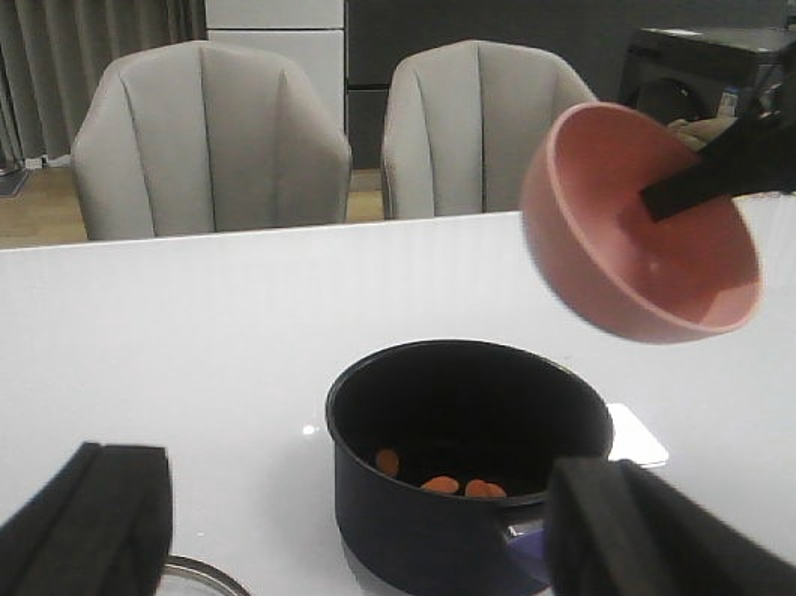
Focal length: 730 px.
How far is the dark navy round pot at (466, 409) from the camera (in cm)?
48.9
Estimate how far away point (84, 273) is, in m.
0.837
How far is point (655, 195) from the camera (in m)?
0.409
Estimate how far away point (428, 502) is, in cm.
38.3
